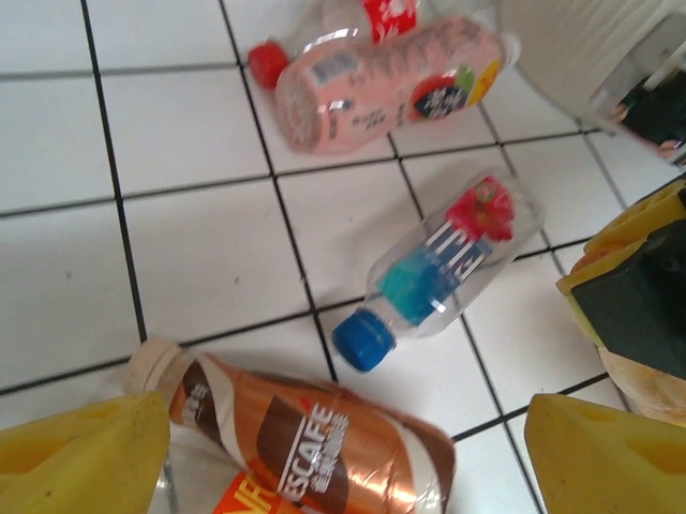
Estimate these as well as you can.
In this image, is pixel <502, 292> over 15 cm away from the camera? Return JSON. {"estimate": true}
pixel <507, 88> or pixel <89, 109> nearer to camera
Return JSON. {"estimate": "pixel <89, 109>"}
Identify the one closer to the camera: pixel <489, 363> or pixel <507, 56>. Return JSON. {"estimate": "pixel <489, 363>"}
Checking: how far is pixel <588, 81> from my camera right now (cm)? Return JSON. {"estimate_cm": 36.4}
